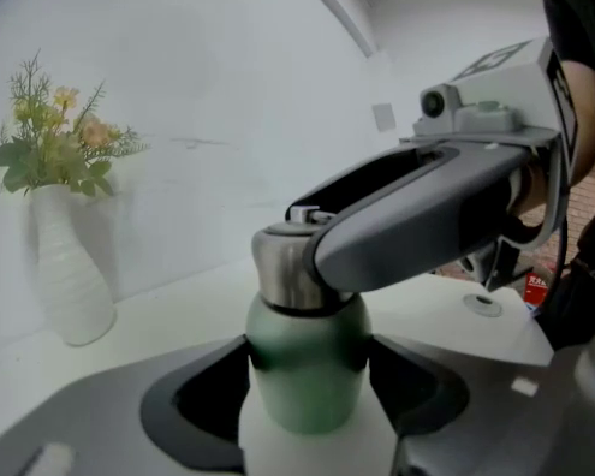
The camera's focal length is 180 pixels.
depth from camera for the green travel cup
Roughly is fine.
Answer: Approximately 8 cm.
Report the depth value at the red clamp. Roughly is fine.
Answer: The camera can't see the red clamp from here.
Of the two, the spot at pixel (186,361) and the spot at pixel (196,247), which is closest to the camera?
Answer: The spot at pixel (186,361), it seems.
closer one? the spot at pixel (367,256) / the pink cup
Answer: I'd need a view that shows the pink cup, and this one doesn't.
